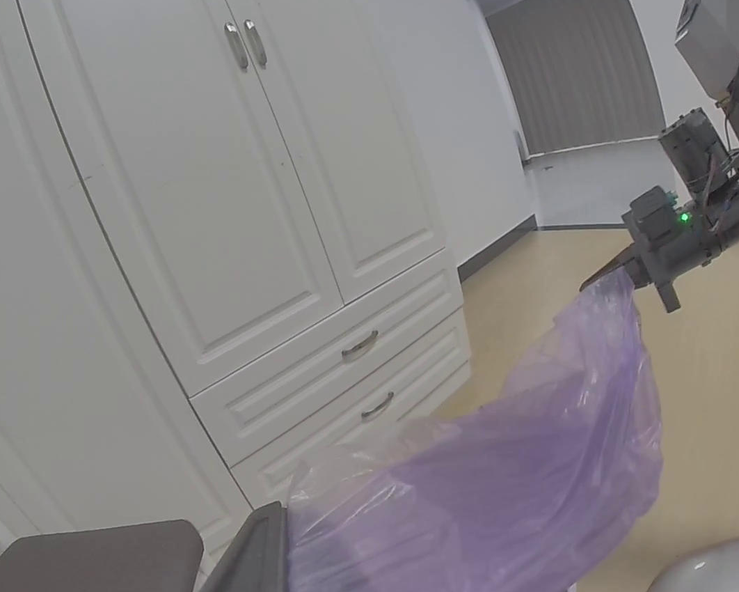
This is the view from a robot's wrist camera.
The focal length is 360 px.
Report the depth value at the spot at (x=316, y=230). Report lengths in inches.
30.1in.

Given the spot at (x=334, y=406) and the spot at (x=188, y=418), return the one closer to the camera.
The spot at (x=188, y=418).

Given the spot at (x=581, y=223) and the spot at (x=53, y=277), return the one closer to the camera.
The spot at (x=53, y=277).

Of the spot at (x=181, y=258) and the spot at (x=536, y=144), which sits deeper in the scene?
The spot at (x=536, y=144).

